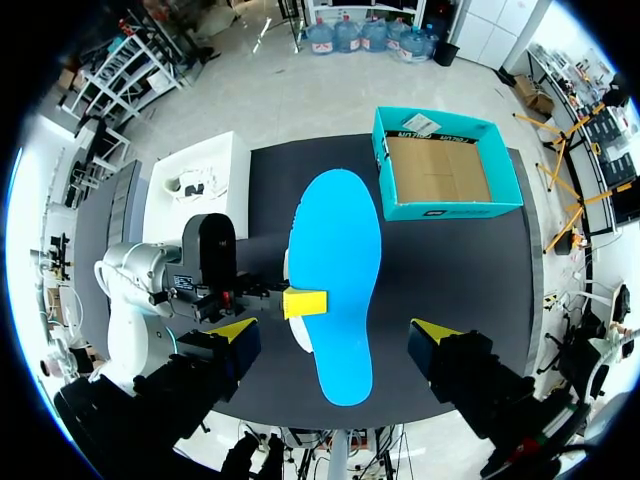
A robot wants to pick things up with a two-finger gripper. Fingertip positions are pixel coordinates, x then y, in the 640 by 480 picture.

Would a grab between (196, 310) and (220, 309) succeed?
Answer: Yes

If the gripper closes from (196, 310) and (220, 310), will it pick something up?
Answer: Yes

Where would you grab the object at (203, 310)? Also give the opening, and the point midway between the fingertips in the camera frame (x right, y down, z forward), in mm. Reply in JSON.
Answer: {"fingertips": [[203, 285], [215, 330]], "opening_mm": 60, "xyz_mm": [-155, 77, 218]}

